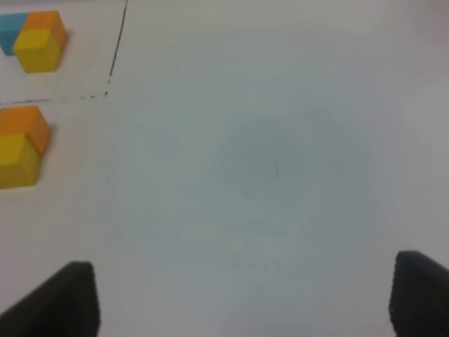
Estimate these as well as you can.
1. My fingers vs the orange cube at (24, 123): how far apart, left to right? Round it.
Roughly 0.21 m left for the orange cube at (24, 123).
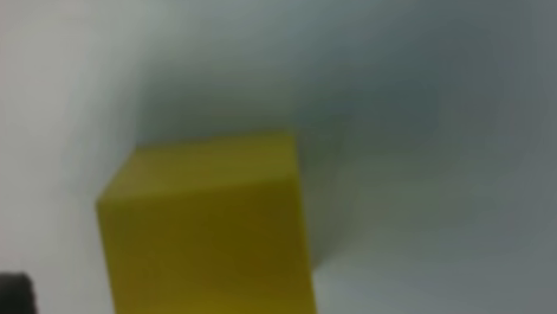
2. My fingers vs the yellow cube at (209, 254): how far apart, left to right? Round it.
Roughly 0.02 m left for the yellow cube at (209, 254).
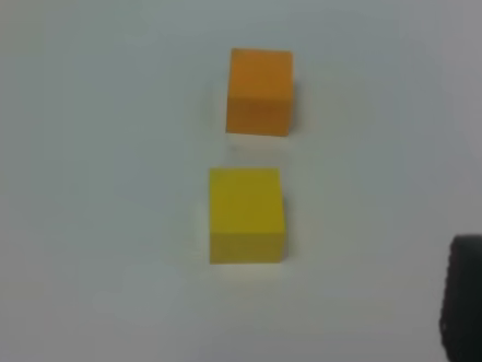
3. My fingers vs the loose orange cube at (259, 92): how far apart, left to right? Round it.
Roughly 0.04 m right for the loose orange cube at (259, 92).
